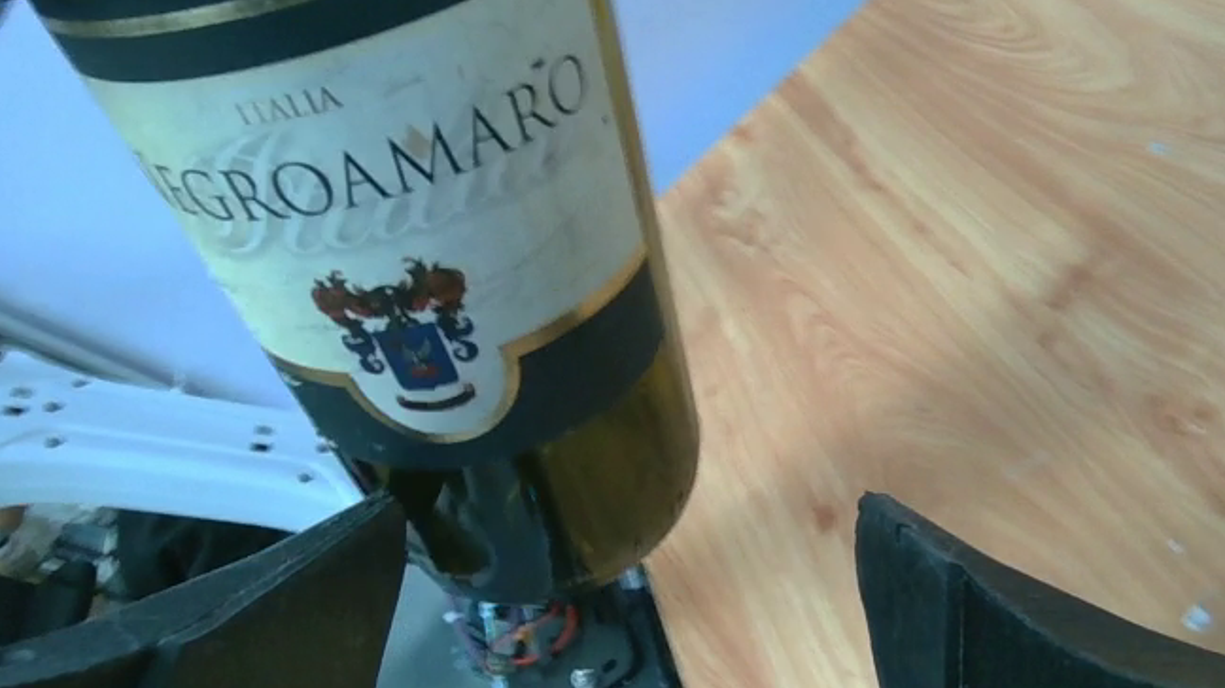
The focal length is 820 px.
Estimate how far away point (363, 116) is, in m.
0.096
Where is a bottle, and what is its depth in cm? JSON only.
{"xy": [371, 110], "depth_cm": 9.5}
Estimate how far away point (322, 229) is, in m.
0.104
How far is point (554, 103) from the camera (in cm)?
10.7
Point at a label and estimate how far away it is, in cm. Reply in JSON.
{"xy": [388, 174], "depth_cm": 10.0}
